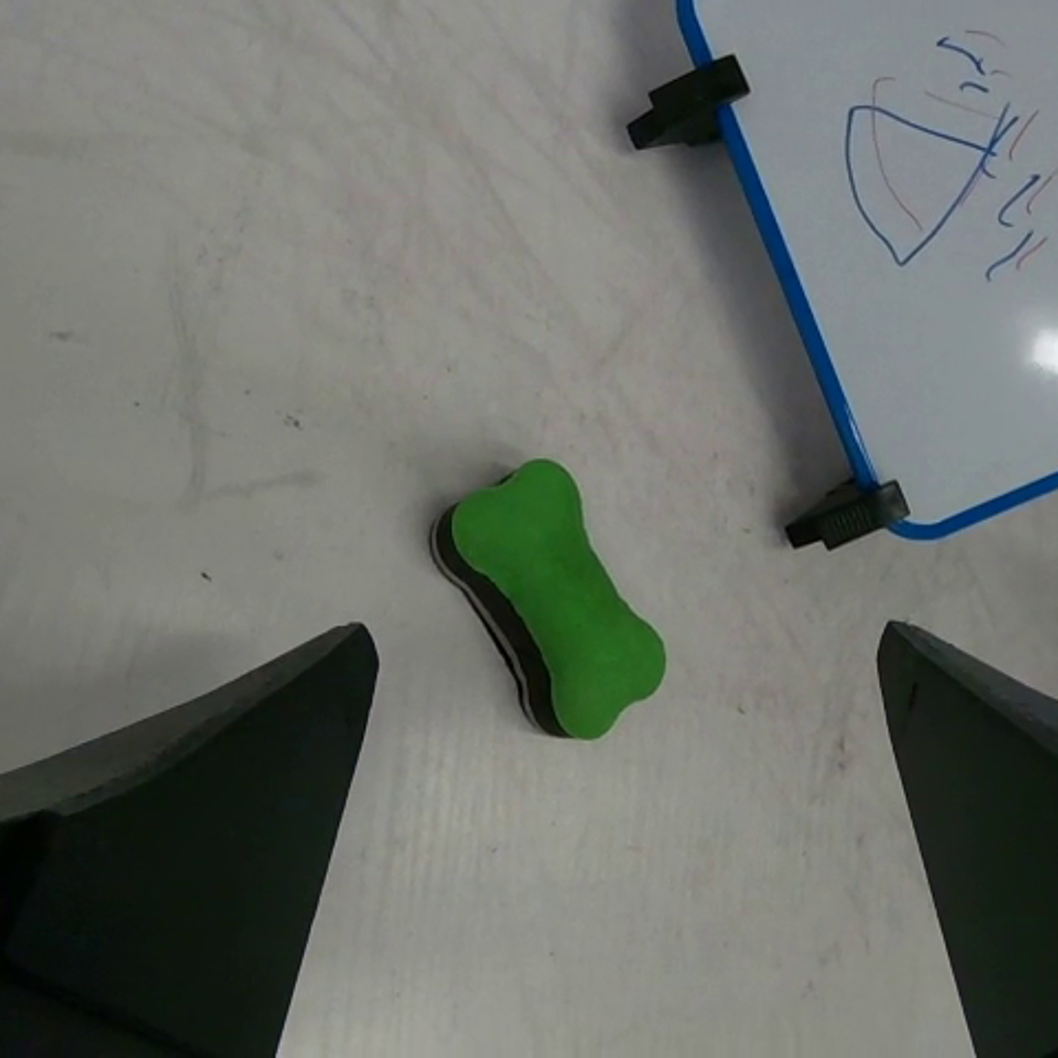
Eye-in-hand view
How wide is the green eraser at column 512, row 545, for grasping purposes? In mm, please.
It measures about 35 millimetres.
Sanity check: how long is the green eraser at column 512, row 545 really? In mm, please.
Maybe 69 millimetres.
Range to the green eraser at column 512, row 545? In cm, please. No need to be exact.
I'd estimate 22 centimetres.
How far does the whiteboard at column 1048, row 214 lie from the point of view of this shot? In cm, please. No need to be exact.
The camera is 29 centimetres from the whiteboard at column 1048, row 214.
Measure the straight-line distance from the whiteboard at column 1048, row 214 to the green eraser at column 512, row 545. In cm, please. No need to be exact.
I'd say 21 centimetres.
